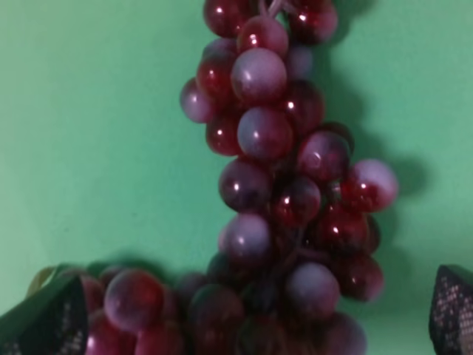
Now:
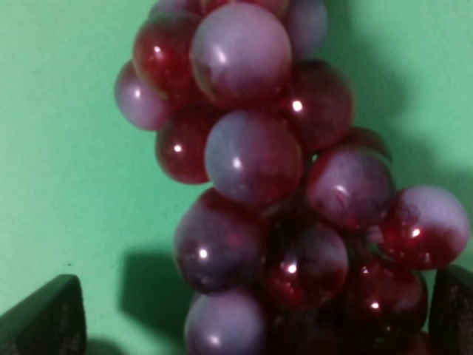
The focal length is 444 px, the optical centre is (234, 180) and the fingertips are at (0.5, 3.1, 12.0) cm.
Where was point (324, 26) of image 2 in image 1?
[310, 63]
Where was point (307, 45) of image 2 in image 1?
[298, 73]
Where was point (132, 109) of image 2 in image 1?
[191, 110]
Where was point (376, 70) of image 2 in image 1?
[346, 92]
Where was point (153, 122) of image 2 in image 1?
[204, 117]
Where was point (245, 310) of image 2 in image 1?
[258, 223]
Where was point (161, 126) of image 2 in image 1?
[209, 119]
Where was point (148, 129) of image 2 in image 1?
[201, 122]
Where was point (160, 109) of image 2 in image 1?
[210, 109]
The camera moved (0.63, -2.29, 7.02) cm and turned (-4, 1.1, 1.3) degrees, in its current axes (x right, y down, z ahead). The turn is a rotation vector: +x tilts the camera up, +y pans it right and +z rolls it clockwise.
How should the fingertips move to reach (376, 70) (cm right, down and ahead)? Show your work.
Match in image 1: (346, 92)
Lens distortion: small
Corrected for the turn = (346, 92) rotated by (4, -1.1, -1.3) degrees = (336, 57)
Shift in x = 336 - 376 = -40 px
Pixels from centre = 336 - 234 = 102 px
Depth = (focal length * move right - pixels from centre * move ahead) / shift = (444 * 0.63 - 102 * 7.02) / (-40) = (279.72 - 716.04) / (-40) = -436.32 / (-40) = 10.9 cm
Right of the camera = (x - centre x) * depth / focal length = (376 - 234) * 10.9 / 444 = 3.5 cm
Down from the camera = (y - centre y) * depth / focal length = (70 - 180) * 10.9 / 444 = -2.7 cm
From the fingertips = (right, down, depth) - fingertips = (3.5, -2.7, 10.9) - (0.5, 3.1, 12.0) = (3.0, -5.8, -1.1) cm
Between the fingers? no
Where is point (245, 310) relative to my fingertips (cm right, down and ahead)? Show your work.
Match in image 1: (258, 223)
Lens distortion: small
Corrected for the turn = (258, 223) rotated by (4, -1.1, -1.3) degrees = (250, 191)
Shift in y = 191 - 310 = -119 px
Pixels from centre = 191 - 180 = 11 px
Depth = (focal length * move down - pixels from centre * move ahead) / shift = (444 * (-2.29) - 11 * 7.02) / (-119) = (-1016.76 - 77.22) / (-119) = -1093.98 / (-119) = 9.2 cm
Right of the camera = (x - centre x) * depth / focal length = (245 - 234) * 9.2 / 444 = 0.2 cm
Down from the camera = (y - centre y) * depth / focal length = (310 - 180) * 9.2 / 444 = 2.7 cm
From the fingertips = (right, down, depth) - fingertips = (0.2, 2.7, 9.2) - (0.5, 3.1, 12.0) = (-0.3, -0.4, -2.8) cm
Between the fingers? maybe
